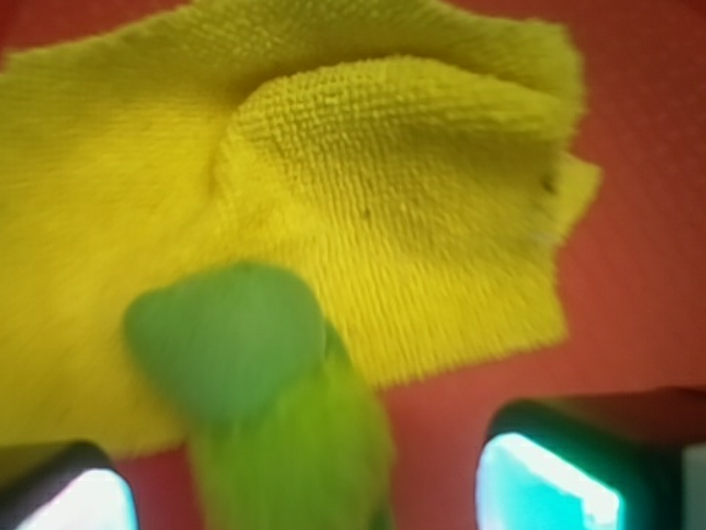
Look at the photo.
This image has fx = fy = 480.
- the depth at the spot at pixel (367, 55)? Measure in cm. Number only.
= 9.8
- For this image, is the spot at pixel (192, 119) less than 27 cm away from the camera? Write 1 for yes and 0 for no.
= 1
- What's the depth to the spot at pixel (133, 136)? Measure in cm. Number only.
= 10.6
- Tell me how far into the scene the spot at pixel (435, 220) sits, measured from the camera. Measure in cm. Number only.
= 11.2
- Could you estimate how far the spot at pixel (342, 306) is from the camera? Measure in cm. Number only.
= 11.3
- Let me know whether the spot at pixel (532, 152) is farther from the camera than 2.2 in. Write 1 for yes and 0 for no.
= 1
